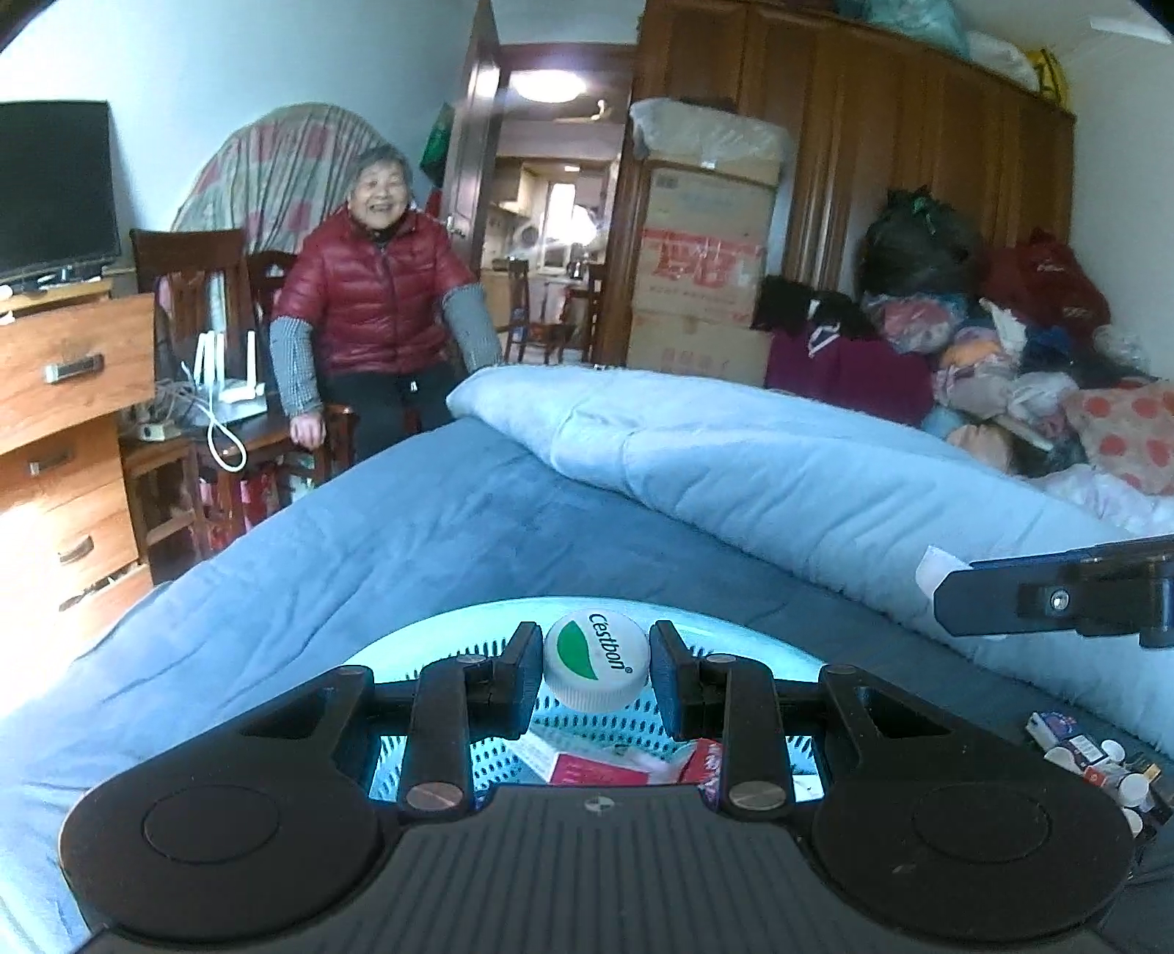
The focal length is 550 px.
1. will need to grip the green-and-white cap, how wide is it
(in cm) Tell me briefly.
2.6 cm or so.
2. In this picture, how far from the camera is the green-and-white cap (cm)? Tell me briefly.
Roughly 13.4 cm from the viewpoint.
